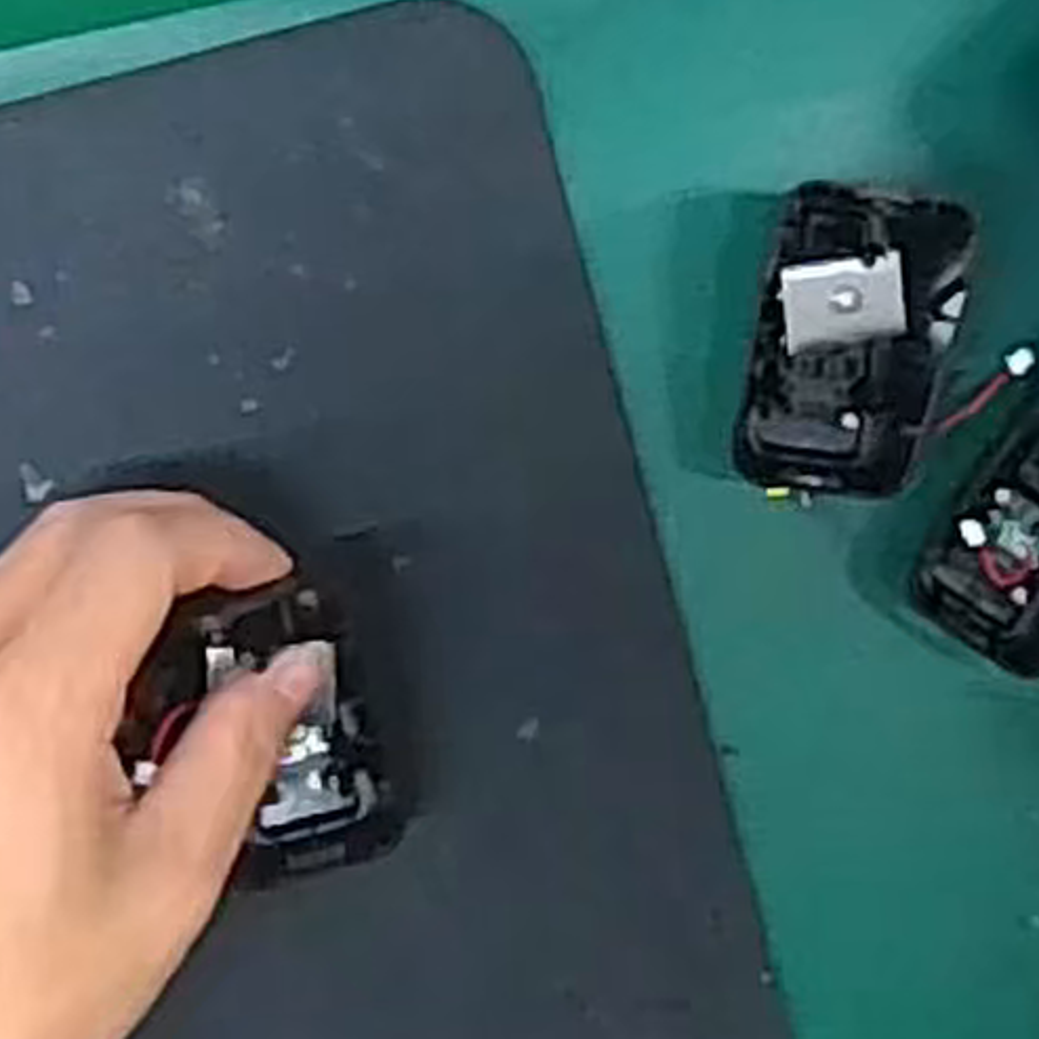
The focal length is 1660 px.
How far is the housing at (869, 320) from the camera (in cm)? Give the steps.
Edge pixels: (873, 187), (813, 494)
Physical size ~ 7.1 cm
Apparent size = sqrt((873 - 813)**2 + (494 - 187)**2) = 313 px
Distance from the camera = focal length * physical size / apparent size = 1660 * 7.1 / 313 = 37.7 cm
